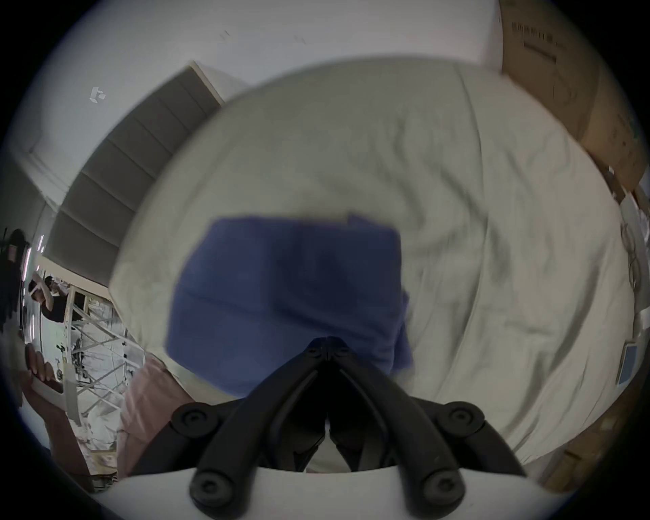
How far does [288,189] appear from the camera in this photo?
0.227 m

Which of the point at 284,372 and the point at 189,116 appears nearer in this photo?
the point at 284,372

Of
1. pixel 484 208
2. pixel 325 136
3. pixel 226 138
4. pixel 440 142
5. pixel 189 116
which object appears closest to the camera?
pixel 484 208

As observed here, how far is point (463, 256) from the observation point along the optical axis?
13.7 cm

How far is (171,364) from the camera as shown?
198 mm

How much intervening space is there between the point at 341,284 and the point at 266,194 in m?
0.159

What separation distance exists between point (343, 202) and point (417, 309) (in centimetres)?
12.6

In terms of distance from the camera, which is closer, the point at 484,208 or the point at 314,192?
the point at 484,208

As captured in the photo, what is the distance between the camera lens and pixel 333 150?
0.232 metres

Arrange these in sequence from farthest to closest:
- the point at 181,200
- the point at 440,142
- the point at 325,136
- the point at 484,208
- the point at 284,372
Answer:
the point at 181,200
the point at 325,136
the point at 440,142
the point at 484,208
the point at 284,372

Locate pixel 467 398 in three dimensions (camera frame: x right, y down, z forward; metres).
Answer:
(0.111, 0.108, 0.096)

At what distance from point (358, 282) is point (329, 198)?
0.098m

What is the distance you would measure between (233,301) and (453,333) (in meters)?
0.207

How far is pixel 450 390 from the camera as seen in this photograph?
10.4 centimetres

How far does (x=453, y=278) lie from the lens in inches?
5.29

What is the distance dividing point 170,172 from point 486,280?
856mm

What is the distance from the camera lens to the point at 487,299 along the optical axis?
0.119 metres

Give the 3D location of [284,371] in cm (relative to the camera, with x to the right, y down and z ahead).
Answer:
(-1.7, 4.8, 7.3)

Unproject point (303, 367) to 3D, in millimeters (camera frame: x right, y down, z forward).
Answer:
(-9, 47, 76)

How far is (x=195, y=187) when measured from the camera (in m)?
0.332

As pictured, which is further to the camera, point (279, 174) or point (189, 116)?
point (189, 116)

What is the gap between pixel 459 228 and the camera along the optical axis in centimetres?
14.7

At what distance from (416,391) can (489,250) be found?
0.441 ft
